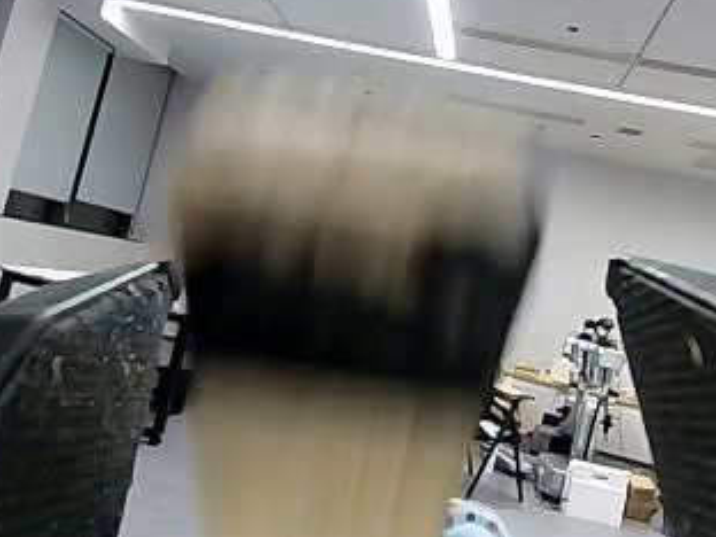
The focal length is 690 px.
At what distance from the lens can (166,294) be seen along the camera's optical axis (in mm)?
91

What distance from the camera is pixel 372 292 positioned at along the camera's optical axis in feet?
0.32

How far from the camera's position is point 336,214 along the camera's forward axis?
9.5cm

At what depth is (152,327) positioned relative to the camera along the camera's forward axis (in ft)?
0.30

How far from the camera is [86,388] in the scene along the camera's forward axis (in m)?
0.08

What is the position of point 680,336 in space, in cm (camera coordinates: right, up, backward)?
(3.6, -0.8, -7.8)

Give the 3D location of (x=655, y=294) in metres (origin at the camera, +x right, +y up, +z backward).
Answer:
(0.037, -0.003, -0.085)

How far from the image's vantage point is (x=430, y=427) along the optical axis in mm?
109

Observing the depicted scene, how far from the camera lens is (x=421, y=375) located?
0.10 meters

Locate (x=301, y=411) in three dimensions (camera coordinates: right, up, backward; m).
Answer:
(-0.008, -0.021, -0.105)

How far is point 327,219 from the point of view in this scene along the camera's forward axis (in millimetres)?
95

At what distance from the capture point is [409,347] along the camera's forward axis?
101 millimetres
